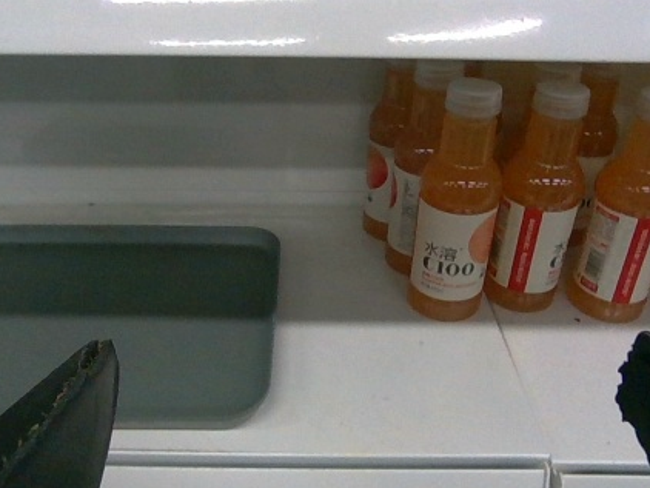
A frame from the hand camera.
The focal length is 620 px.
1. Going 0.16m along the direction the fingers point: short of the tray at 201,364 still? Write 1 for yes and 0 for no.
1
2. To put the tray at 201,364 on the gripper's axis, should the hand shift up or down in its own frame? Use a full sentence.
In the gripper's own frame, the vertical direction toward the tray at 201,364 is down.
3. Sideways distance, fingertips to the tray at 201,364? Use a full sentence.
With respect to the gripper tips, the lateral displacement of the tray at 201,364 is 0.09m to the left.
